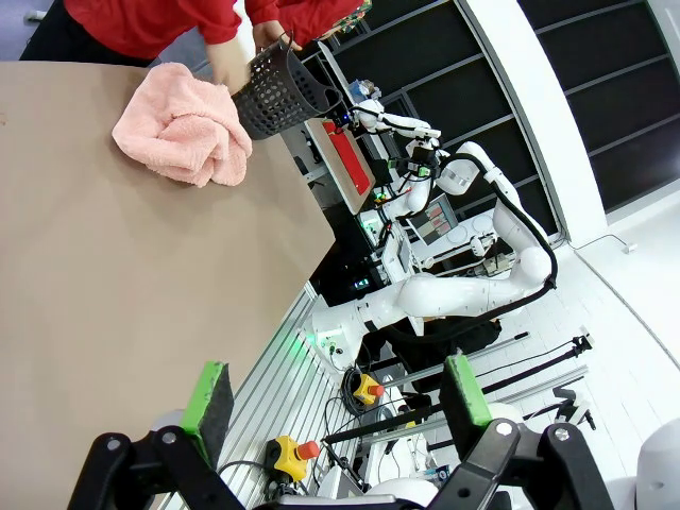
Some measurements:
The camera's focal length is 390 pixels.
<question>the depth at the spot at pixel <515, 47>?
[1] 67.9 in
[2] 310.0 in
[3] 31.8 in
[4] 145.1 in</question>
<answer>4</answer>
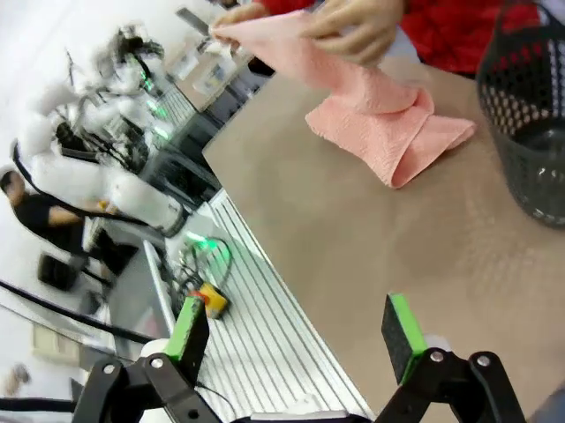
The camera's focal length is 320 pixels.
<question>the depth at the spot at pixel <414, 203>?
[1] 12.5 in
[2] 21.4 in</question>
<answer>2</answer>
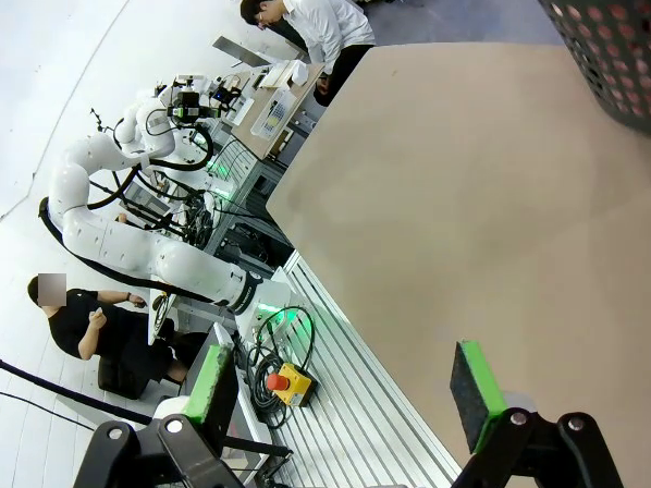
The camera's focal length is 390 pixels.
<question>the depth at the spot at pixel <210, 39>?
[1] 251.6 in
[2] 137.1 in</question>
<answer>2</answer>
